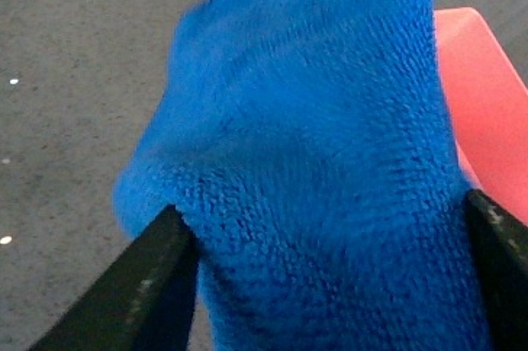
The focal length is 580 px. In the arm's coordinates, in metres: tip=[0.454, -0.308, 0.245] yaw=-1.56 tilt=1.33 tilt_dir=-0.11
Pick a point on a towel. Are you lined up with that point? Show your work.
Towel: at (312, 170)
Spot straight below the gripper: (318, 211)
Gap right in the image ≈ -0.004 m
Gap up in the image ≈ 0.004 m
Image right, in the arm's axes = (cos(yaw), sin(yaw)) = (cos(-1.56), sin(-1.56)) = (0.011, -1.000)
Image up, in the arm's axes = (-sin(yaw), cos(yaw)) = (1.000, 0.011)
Move = gap right × image right + gap up × image up = -0.004 × (0.011, -1.000) + 0.004 × (1.000, 0.011) = (0.004, 0.004) m
Goal = tip + move = (0.454, -0.308) + (0.004, 0.004) = (0.458, -0.304) m
Length of the move = √(0.004² + 0.004²) = 0.006 m
Lined up (within 0.02 m)? 0.006 < 0.02, so yes
